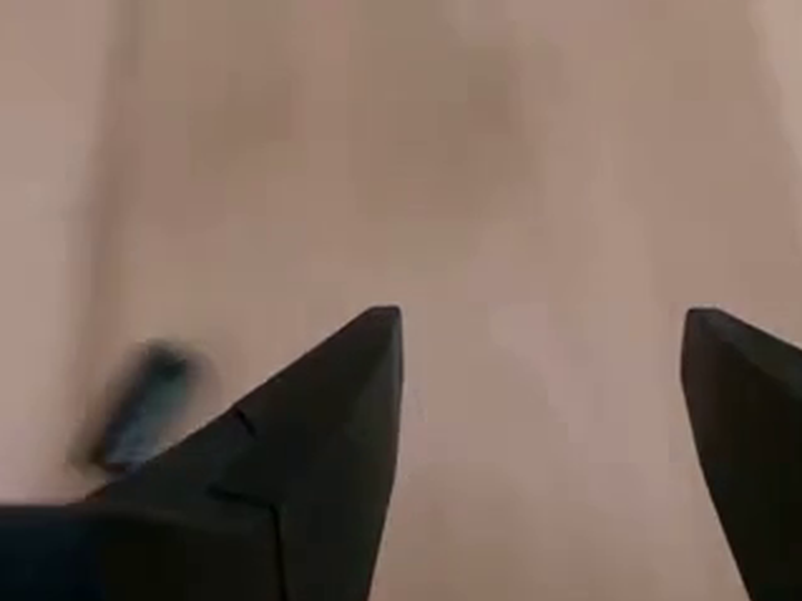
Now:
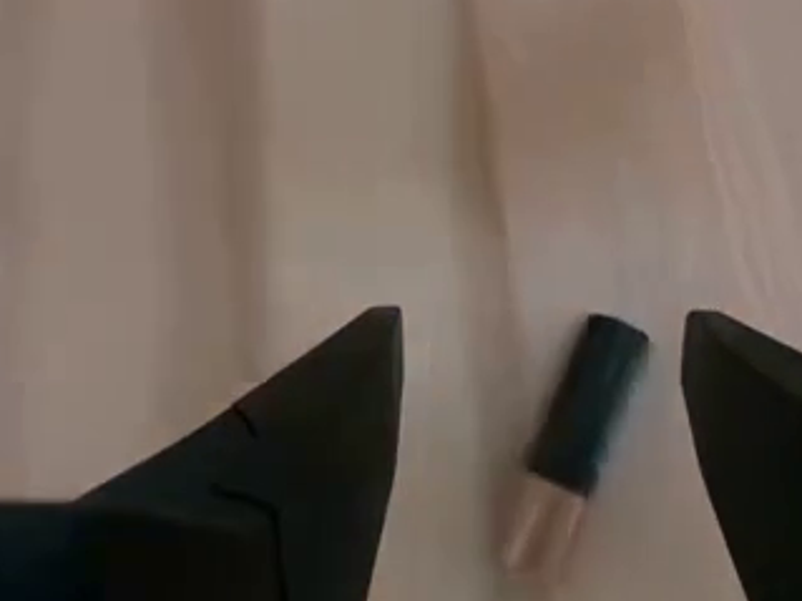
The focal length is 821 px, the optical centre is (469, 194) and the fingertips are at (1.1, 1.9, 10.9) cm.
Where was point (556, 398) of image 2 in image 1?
[114, 414]
